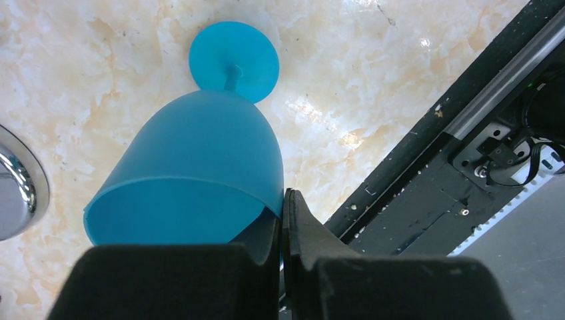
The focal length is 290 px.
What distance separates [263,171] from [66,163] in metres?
0.266

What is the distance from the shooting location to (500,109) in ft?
0.895

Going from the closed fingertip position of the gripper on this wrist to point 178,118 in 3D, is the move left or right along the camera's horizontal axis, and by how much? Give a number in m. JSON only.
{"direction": "left", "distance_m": 0.047}

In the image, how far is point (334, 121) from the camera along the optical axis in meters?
0.278

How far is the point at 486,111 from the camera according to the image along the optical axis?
0.279 meters

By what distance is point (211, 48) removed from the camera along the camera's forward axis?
228 mm

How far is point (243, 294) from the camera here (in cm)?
3.5

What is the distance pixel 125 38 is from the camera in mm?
237

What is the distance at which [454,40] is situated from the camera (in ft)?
0.823

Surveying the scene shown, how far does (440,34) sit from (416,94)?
54mm

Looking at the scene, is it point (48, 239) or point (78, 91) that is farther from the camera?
point (48, 239)

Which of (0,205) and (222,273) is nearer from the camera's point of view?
(222,273)

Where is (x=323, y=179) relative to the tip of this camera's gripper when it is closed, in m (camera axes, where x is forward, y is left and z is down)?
(0.157, -0.038, 0.001)

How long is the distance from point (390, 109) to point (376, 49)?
0.059 meters

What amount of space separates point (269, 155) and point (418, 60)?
0.651 ft

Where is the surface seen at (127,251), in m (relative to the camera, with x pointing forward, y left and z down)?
(0.034, 0.019, 0.011)

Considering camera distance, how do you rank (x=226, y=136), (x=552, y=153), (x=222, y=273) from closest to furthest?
(x=222, y=273) < (x=226, y=136) < (x=552, y=153)

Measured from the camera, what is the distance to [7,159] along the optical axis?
0.261m

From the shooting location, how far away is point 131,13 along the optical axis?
0.230 metres

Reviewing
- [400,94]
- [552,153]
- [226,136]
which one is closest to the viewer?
[226,136]

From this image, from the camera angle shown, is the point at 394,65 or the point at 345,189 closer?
the point at 394,65

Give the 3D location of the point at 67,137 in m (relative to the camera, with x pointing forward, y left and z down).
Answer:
(0.271, 0.209, -0.022)

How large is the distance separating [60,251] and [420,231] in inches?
16.56

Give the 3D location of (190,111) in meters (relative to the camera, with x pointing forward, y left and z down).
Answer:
(0.128, 0.043, -0.022)

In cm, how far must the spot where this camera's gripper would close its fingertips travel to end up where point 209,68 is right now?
14.3

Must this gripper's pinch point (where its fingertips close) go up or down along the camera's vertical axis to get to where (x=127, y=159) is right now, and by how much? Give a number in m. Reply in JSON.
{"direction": "up", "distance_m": 0.020}

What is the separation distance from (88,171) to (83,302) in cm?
31.4
